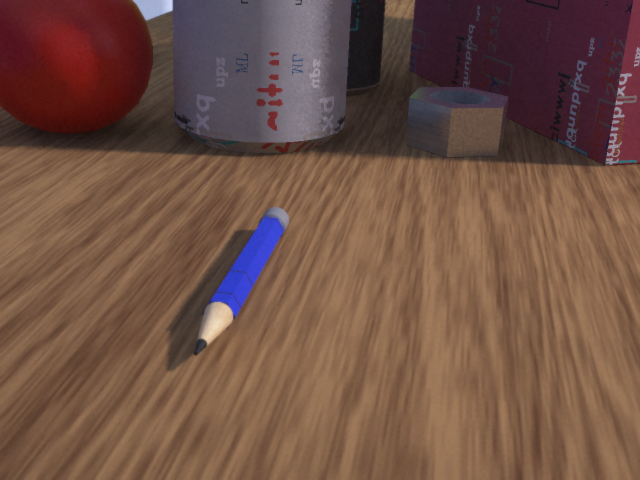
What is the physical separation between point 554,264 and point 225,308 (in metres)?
0.105

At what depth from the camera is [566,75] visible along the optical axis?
0.380 m

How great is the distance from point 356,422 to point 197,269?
8.4cm

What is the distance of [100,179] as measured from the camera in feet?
1.036

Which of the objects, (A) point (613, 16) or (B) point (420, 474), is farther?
(A) point (613, 16)

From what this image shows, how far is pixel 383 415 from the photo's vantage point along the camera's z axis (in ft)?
0.602

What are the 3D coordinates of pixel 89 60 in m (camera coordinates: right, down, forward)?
(-0.086, -0.067, 0.335)

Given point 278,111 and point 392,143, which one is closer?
point 278,111

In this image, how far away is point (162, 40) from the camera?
588 mm

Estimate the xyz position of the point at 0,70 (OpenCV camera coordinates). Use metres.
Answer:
(-0.120, -0.064, 0.337)

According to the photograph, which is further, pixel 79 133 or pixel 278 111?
pixel 79 133

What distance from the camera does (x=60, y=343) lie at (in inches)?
8.07

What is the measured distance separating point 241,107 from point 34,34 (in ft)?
0.264

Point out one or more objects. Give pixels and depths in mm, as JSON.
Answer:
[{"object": "nut", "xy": [456, 121], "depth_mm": 357}]

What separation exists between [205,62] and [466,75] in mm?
171

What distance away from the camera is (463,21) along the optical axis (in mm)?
461

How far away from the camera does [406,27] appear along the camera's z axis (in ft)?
2.276

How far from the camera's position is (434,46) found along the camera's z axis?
1.621 feet
